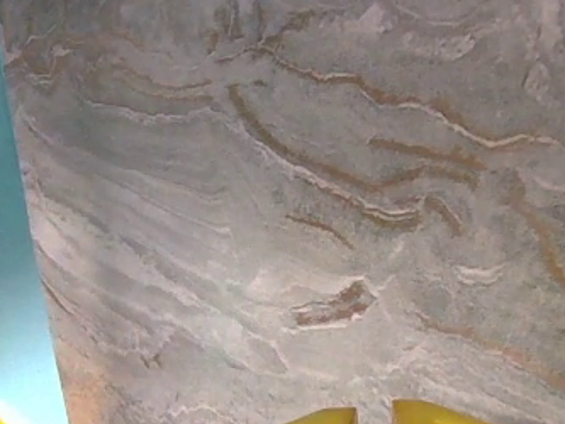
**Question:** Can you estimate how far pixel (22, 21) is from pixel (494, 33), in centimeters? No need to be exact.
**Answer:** Approximately 16 cm.

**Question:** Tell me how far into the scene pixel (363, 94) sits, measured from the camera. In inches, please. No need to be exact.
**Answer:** Looks like 4 in.

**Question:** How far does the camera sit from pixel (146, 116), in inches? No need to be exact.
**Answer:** The camera is 7 in from pixel (146, 116).

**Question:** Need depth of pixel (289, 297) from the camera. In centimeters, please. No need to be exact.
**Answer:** 14 cm or so.

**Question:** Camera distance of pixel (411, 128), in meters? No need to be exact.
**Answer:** 0.11 m, roughly.

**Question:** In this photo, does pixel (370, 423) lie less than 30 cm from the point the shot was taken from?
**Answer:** yep

